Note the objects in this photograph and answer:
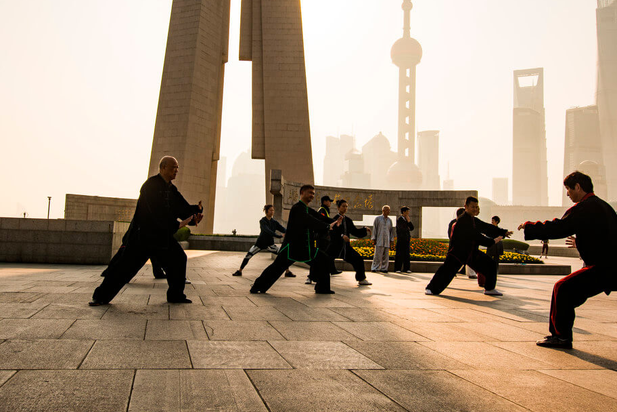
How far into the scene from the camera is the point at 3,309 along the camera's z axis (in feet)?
18.3

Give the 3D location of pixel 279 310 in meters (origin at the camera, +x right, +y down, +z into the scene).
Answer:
(-0.35, 1.25, 6.52)

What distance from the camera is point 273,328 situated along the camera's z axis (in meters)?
5.27

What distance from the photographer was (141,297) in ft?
23.8

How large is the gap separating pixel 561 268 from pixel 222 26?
24.0 metres

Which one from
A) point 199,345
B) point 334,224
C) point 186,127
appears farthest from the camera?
point 186,127

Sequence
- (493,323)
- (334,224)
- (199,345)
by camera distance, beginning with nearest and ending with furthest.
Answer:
(199,345), (493,323), (334,224)

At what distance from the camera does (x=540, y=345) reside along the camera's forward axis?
496 centimetres

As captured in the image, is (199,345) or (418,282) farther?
(418,282)

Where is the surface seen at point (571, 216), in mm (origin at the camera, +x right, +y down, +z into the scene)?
(2537, 96, 5295)

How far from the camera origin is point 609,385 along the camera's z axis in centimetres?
371

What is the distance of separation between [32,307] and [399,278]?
26.2ft

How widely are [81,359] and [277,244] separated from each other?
18.6 meters

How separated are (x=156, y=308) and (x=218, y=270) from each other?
641 cm

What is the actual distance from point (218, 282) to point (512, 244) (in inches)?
858

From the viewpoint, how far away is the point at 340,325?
559cm

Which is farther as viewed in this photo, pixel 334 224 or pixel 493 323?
pixel 334 224

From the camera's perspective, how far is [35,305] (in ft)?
19.4

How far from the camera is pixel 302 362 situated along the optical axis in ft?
12.9

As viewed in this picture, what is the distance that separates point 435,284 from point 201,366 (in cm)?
562

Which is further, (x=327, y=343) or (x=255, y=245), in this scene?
(x=255, y=245)

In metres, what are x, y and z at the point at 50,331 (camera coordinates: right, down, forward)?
(-2.23, 1.08, 4.60)

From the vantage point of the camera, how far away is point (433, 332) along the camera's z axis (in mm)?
5406
